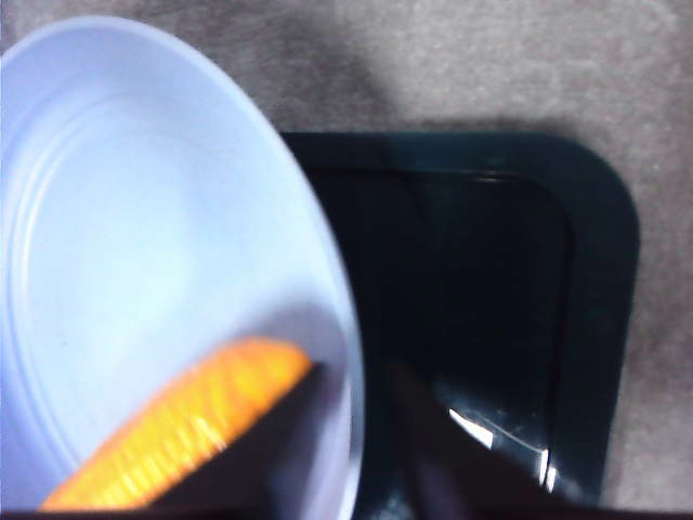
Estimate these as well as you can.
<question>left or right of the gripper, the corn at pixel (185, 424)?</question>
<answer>left</answer>
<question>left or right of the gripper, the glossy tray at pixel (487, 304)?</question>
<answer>right</answer>
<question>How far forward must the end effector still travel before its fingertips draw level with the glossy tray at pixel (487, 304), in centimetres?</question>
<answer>0.5 centimetres</answer>
